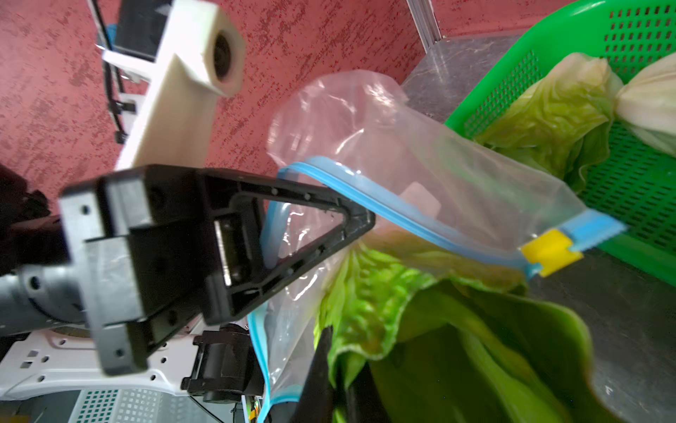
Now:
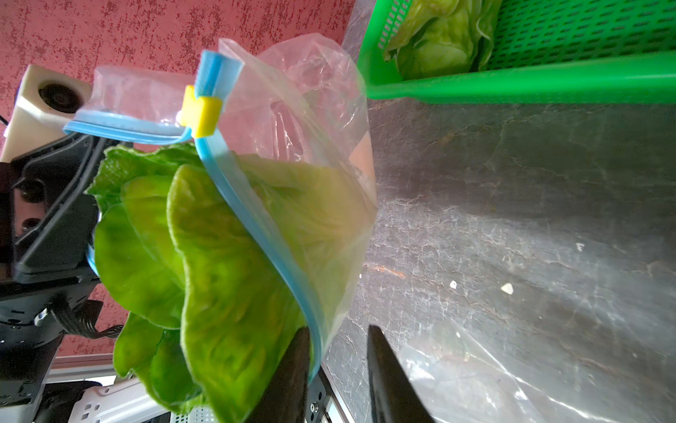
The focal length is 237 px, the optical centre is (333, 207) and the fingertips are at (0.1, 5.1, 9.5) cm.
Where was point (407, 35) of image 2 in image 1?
[513, 142]
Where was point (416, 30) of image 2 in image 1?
[525, 143]
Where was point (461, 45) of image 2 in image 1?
[557, 173]
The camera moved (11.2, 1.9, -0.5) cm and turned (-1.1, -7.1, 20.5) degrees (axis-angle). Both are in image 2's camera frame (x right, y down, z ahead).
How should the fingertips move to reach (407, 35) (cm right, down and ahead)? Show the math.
Same point in image 1: (513, 142)
Lens distortion: small
Corrected for the turn = (513, 142) rotated by (1.1, 7.1, -20.5) degrees = (525, 59)
Disparity in x = 525 − 407 = 118 px
Pixels from centre = 525 − 333 = 192 px
Depth = (focal length × move right − pixels from centre × move ahead) / disparity = (237 × 11.2 − 192 × (-0.5)) / 118 = (2654.4 − (-96)) / 118 = 2750.4 / 118 = 23.3 cm
Right of the camera ≈ 7.3 cm
Down from the camera ≈ -15.8 cm
From the fingertips = (right, down, depth) − fingertips = (7.3, -15.8, 23.3) − (0.1, 5.1, 9.5) = (7.2, -20.9, 13.8) cm
Between the fingers? no
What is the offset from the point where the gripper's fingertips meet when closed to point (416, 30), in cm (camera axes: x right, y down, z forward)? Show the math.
Same point in image 1: (525, 143)
Lens distortion: small
Corrected for the turn = (525, 143) rotated by (1.1, 7.1, -20.5) degrees = (539, 54)
Disparity in x = 539 − 416 = 123 px
Pixels from centre = 539 − 333 = 206 px
Depth = (focal length × move right − pixels from centre × move ahead) / disparity = (237 × 11.2 − 206 × (-0.5)) / 123 = (2654.4 − (-103)) / 123 = 2757.4 / 123 = 22.4 cm
Right of the camera ≈ 7.8 cm
Down from the camera ≈ -15.5 cm
From the fingertips = (right, down, depth) − fingertips = (7.8, -15.5, 22.4) − (0.1, 5.1, 9.5) = (7.7, -20.6, 12.9) cm
Between the fingers? no
